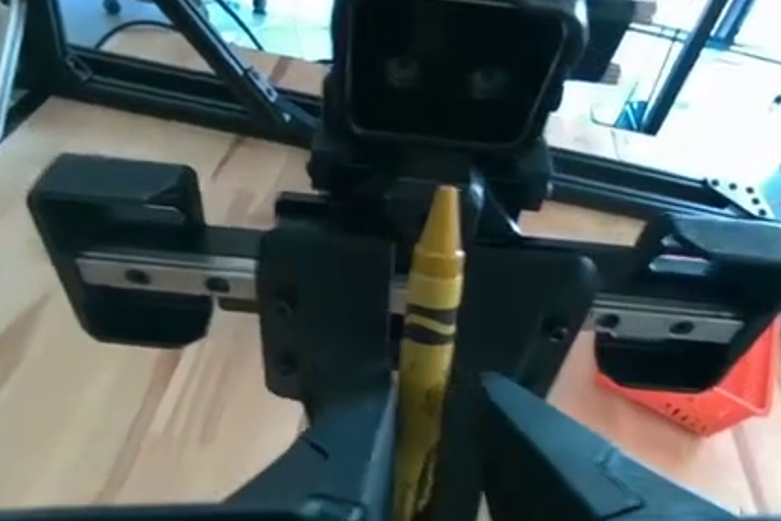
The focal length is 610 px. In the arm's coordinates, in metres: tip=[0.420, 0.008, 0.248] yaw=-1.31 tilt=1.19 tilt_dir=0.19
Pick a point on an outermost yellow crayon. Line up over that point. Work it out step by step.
Outermost yellow crayon: at (437, 268)
Going straight down, the gripper lands at: (452, 392)
Offset right in the image ≈ -0.007 m
Offset up in the image ≈ 0.008 m
Image right, in the arm's axes = (cos(yaw), sin(yaw)) = (cos(-1.31), sin(-1.31)) = (0.258, -0.966)
Image up, in the arm's axes = (-sin(yaw), cos(yaw)) = (0.966, 0.258)
Move = offset right * image right + offset up * image up = -0.007 * (0.258, -0.966) + 0.008 * (0.966, 0.258) = (0.006, 0.009) m
Goal = tip + move = (0.420, 0.008) + (0.006, 0.009) = (0.426, 0.017) m
Distance to move = sqrt(0.006^2 + 0.009^2) = 0.011 m
Already lined up (within 0.02 m)? 0.011 < 0.02, so yes
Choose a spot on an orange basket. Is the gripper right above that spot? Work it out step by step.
Orange basket: at (707, 411)
Going straight down, the gripper lands at: (452, 392)
Offset right in the image ≈ 0.244 m
Offset up in the image ≈ 0.183 m (as if seen from straight overhead; perspective puts the point's pixel below the landing spot)
Image right, in the arm's axes = (cos(yaw), sin(yaw)) = (cos(-1.31), sin(-1.31)) = (0.258, -0.966)
Image up, in the arm's axes = (-sin(yaw), cos(yaw)) = (0.966, 0.258)
Move = offset right * image right + offset up * image up = 0.244 * (0.258, -0.966) + 0.183 * (0.966, 0.258) = (0.240, -0.188) m
Goal = tip + move = (0.420, 0.008) + (0.240, -0.188) = (0.660, -0.180) m
Distance to move = sqrt(0.240^2 + (-0.188)^2) = 0.305 m
Lined up (within 0.02 m)? 0.305 >= 0.02, so no
